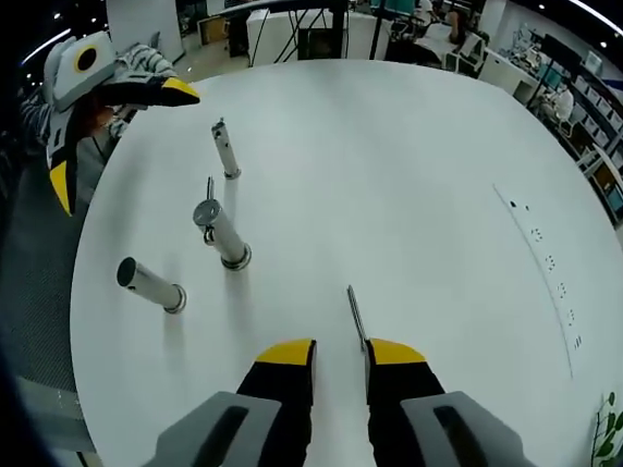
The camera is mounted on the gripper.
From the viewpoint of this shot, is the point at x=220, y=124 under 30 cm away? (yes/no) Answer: Yes
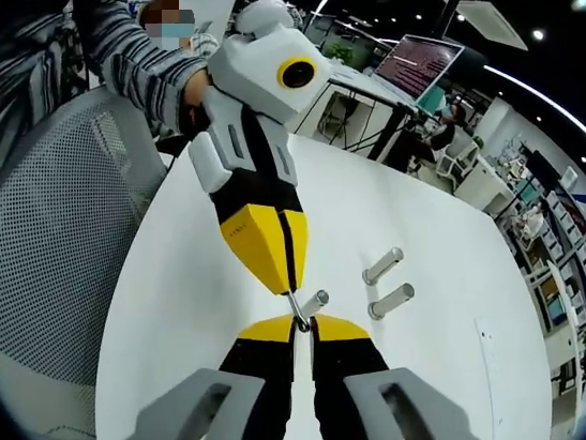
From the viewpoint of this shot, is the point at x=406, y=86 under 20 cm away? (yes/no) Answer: No
